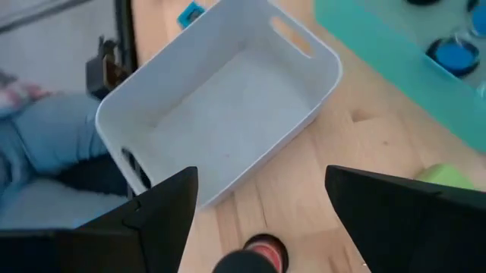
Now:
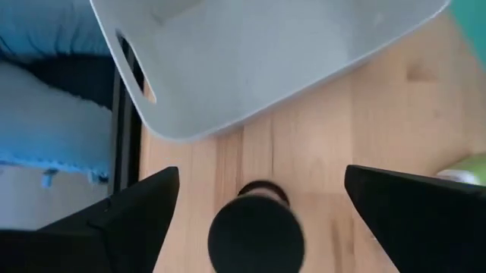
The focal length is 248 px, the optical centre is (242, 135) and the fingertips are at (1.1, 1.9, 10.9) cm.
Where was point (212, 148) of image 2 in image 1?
[212, 216]
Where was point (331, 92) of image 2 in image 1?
[296, 146]
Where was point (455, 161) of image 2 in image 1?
[415, 177]
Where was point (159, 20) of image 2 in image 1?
[153, 125]
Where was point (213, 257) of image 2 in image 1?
out of view
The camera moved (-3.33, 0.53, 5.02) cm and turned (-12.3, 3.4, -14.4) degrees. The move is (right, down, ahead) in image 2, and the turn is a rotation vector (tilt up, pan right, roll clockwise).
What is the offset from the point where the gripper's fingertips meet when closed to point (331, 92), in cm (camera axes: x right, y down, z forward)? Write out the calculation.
In image 1: (296, 146)
Lens distortion: small
With the camera's turn undone = (296, 146) rotated by (12.3, -3.4, 14.4) degrees = (283, 104)
Shift in x = 283 - 331 = -48 px
Pixels from centre = 283 - 242 = 41 px
Depth = (focal length * move right - pixels from centre * move ahead) / shift = (248 * (-3.33) - 41 * 5.02) / (-48) = (-825.84 - 205.82) / (-48) = -1031.66 / (-48) = 21.5 cm
Right of the camera = (x - centre x) * depth / focal length = (331 - 242) * 21.5 / 248 = 7.7 cm
Down from the camera = (y - centre y) * depth / focal length = (92 - 135) * 21.5 / 248 = -3.7 cm
From the fingertips = (right, down, depth) - fingertips = (7.7, -3.7, 21.5) - (1.1, 1.9, 10.9) = (6.6, -5.6, 10.6) cm
If I closed now, would that point be between the fingertips? no
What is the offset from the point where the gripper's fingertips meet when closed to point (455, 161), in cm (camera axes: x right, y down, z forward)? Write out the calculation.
In image 1: (415, 177)
Lens distortion: small
With the camera's turn undone = (415, 177) rotated by (12.3, -3.4, 14.4) degrees = (381, 160)
Shift in x = 381 - 455 = -74 px
Pixels from centre = 381 - 242 = 139 px
Depth = (focal length * move right - pixels from centre * move ahead) / shift = (248 * (-3.33) - 139 * 5.02) / (-74) = (-825.84 - 697.78) / (-74) = -1523.62 / (-74) = 20.6 cm
Right of the camera ≈ 18.0 cm
Down from the camera ≈ 2.2 cm
From the fingertips = (right, down, depth) - fingertips = (18.0, 2.2, 20.6) - (1.1, 1.9, 10.9) = (16.9, 0.3, 9.7) cm
If I closed now, would that point be between the fingertips? no
